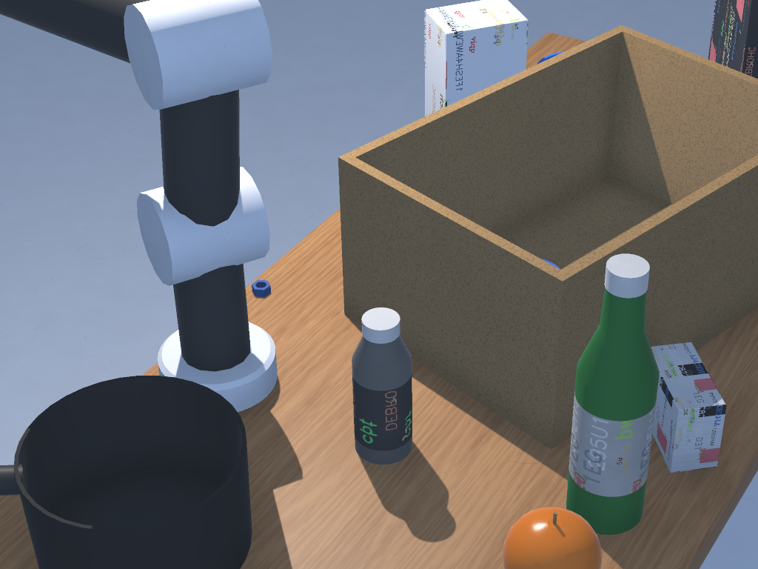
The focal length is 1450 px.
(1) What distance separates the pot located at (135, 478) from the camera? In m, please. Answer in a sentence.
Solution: I'd say 1.171 metres.
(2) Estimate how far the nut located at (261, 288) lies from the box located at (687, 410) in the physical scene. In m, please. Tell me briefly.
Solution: Roughly 0.440 metres.
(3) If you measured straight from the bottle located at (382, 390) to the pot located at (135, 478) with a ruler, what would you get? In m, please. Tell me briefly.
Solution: Somewhere around 0.215 metres.
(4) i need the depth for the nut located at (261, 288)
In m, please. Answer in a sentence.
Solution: The depth is 1.378 metres.
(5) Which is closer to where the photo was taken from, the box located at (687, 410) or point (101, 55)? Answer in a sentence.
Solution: The box located at (687, 410) is closest.
